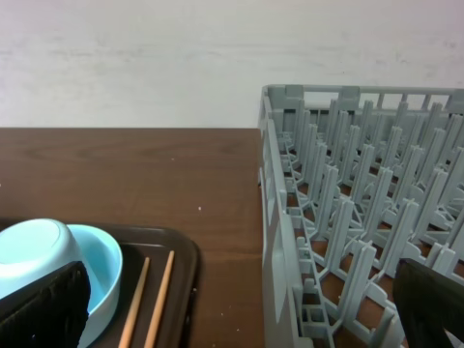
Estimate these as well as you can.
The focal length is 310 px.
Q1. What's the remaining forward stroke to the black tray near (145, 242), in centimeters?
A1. 20.5 cm

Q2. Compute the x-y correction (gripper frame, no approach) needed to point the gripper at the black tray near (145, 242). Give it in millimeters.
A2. Left by 97 mm, down by 138 mm

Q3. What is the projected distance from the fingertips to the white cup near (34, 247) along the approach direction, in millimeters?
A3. 100 mm

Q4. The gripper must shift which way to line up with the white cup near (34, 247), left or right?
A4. Left

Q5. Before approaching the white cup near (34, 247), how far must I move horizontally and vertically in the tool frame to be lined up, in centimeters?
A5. Left by 13.8 cm, down by 6.4 cm

